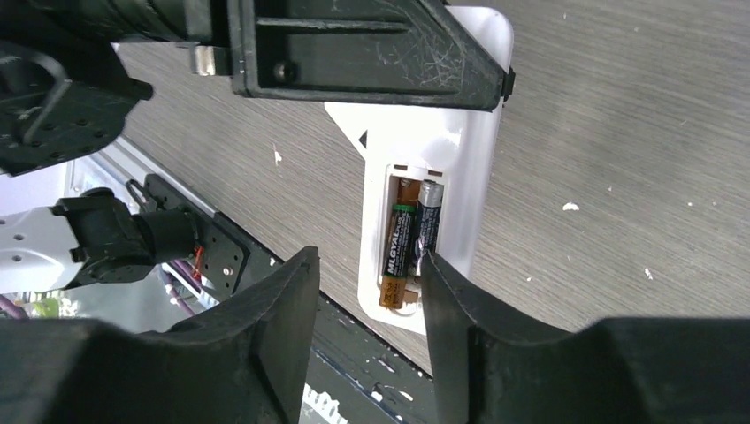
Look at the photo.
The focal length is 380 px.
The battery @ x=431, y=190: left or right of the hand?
right

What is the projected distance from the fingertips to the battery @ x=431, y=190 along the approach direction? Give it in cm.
roughly 1.7 cm

